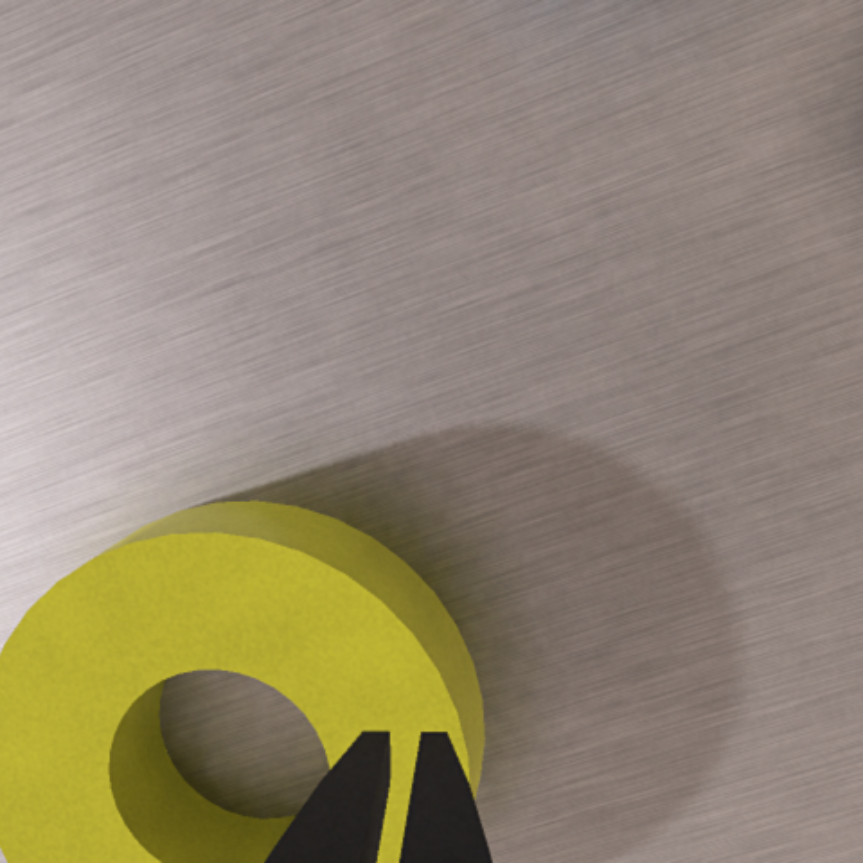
[request] Robot, how far up or down in your own frame do you need to shift to line up with the spot at (851, 83)? Tell me briefly.
[reply] Target offset 7.1 cm up.
[request] Determine whether the gripper is lined up with the roll of tape at (205, 610) to a tolerance of 1 cm.
[reply] no
[request] How far does the hand have to reach forward to get level with the roll of tape at (205, 610)? Tell me briefly.
[reply] 3.7 cm in the pointing direction.
[request] Relative to where the hand is now, is the spot at (851, 83) left or right? Tell me briefly.
[reply] It's right for the spot at (851, 83).
